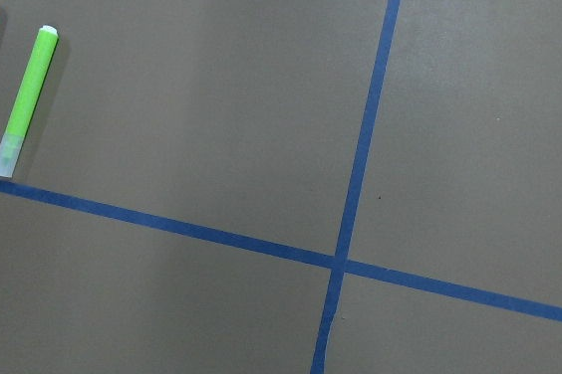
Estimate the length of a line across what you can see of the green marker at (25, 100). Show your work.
Physical size: about 13.2 cm
Opposite edges: (0, 176), (51, 27)
Size in the image = sqrt((51 - 0)^2 + (176 - 27)^2) = 157 px
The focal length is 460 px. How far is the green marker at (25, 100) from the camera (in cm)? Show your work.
Depth = focal length * physical size / size in the image = 460 * 13.2 / 157 = 38.7 cm
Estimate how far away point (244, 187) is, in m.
0.374
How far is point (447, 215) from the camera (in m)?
0.362
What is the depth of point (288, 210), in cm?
37.0
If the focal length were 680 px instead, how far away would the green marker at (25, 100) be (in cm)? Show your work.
Depth = focal length * physical size / size in the image = 680 * 13.2 / 157 = 57.2 cm
